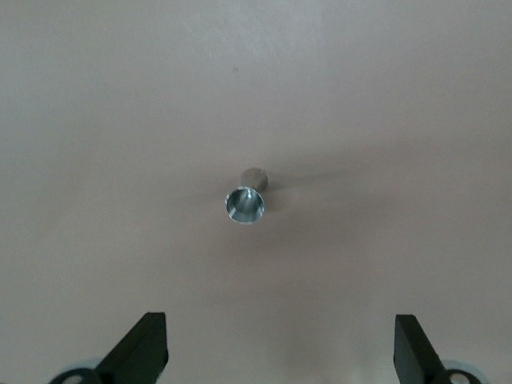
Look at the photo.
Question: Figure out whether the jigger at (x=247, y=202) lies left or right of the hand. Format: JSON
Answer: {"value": "left"}

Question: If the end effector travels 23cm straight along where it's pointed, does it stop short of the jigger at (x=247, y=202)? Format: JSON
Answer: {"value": true}

